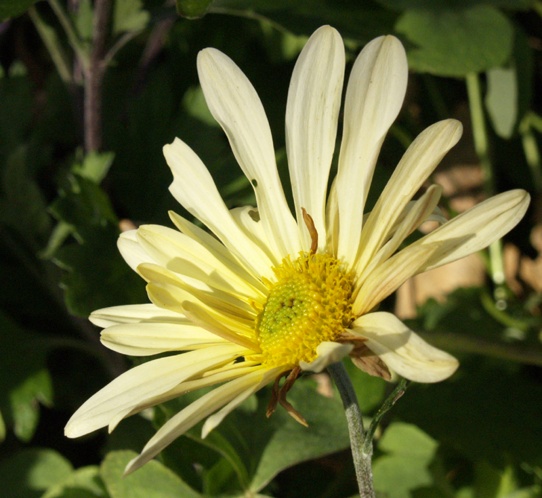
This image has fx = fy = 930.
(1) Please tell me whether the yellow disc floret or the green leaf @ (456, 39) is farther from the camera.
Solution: the green leaf
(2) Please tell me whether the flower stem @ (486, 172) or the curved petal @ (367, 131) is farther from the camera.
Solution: the flower stem
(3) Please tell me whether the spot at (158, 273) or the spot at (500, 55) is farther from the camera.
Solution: the spot at (500, 55)
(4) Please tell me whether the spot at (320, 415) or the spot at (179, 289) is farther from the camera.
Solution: the spot at (320, 415)
